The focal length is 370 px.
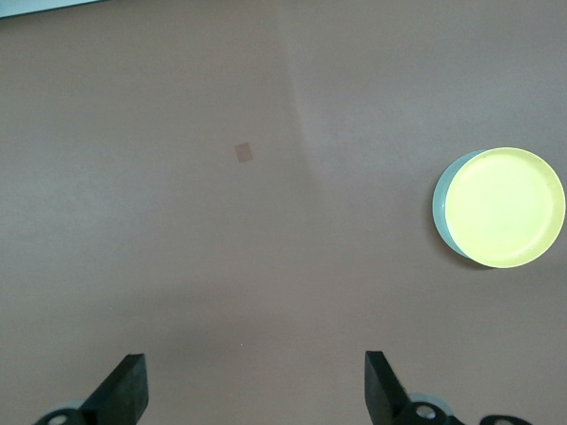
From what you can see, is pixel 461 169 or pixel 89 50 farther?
pixel 89 50

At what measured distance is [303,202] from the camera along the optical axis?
60.2 centimetres

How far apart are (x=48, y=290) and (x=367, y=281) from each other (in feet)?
1.757

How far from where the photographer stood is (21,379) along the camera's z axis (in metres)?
0.615

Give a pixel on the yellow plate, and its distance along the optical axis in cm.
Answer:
(502,205), 58.2 cm

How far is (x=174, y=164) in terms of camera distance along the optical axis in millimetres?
604

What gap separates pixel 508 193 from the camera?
0.581 meters

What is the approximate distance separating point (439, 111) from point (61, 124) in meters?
0.620

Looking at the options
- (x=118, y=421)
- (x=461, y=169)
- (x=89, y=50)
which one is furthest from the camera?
(x=89, y=50)

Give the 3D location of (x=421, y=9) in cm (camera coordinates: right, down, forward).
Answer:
(22.1, -32.4, 59.3)

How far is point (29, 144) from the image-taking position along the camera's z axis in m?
0.608

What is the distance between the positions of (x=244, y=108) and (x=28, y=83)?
14.32 inches

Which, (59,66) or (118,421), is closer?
(118,421)

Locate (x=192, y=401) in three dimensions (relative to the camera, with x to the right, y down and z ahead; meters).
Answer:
(-0.153, 0.320, 0.611)

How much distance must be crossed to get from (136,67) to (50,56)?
145mm

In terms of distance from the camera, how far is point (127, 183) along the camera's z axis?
606 millimetres

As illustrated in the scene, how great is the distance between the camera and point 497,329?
0.600 m

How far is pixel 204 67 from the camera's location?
0.601 metres
